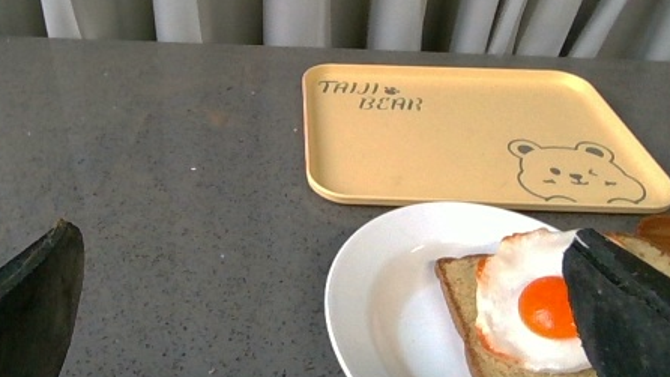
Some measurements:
### How much up-down offset separates the egg slice at (529, 326) from the TCP's approach line in the tool frame? Use mm. Answer in a sentence.
In the end effector frame, the vertical misalignment between the approach axis and the egg slice at (529, 326) is 191 mm down.

### Side offset from my fingertips to the plate at (394, 326)? Use mm. Answer in a sentence.
In the left-right direction, the plate at (394, 326) is displaced from the claw by 73 mm to the right.

### How far is the egg slice at (529, 326) displaced sideways from the gripper fingers? Use mm. Answer in a sentence.
Measured left/right from the fingertips, the egg slice at (529, 326) sits 135 mm to the right.

